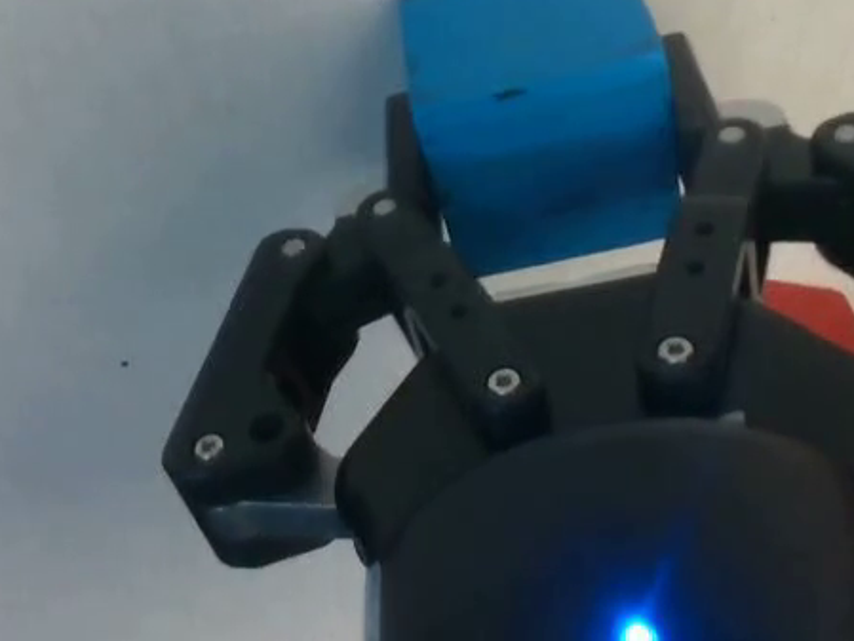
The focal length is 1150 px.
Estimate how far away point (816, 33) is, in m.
0.277
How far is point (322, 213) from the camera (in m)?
0.307
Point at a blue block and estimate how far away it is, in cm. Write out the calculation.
Position in the image: (537, 59)
Opposite edges: (421, 141), (667, 76)
Size in the image = sqrt((667 - 421)^2 + (141 - 76)^2) = 254 px
Actual size: about 4.8 cm
Depth = focal length * actual size / size in the image = 1150 * 4.8 / 254 = 21.7 cm
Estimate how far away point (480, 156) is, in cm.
23.1
